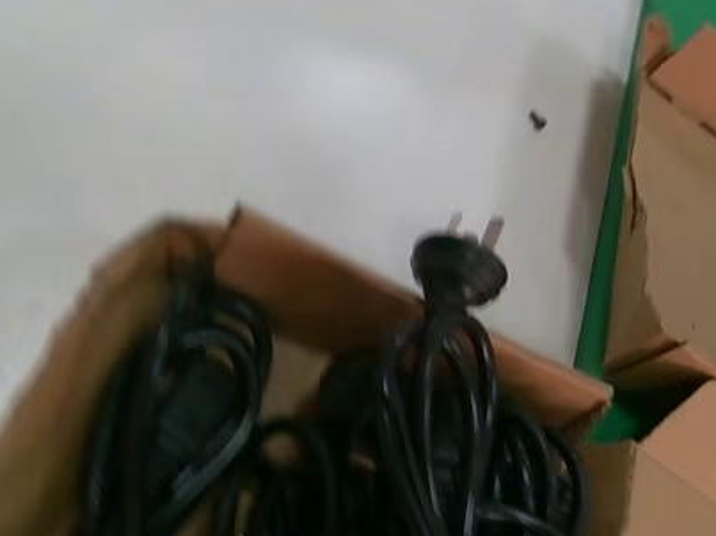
Locate any box with one point. Return JSON.
Answer:
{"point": [79, 352]}
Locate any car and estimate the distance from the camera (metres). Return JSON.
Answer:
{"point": null, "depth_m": null}
How far does pixel column 358, row 137 sit from pixel column 146, row 300? I need it in metres. Return JSON.
Answer:
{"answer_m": 0.154}
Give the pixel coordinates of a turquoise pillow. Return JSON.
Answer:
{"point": null}
